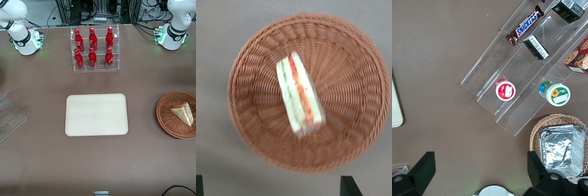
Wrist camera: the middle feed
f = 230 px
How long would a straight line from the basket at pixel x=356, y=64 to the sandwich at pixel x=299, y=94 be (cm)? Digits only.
14.0
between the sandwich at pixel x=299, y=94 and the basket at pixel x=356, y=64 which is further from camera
basket
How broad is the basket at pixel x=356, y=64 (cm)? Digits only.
28.9
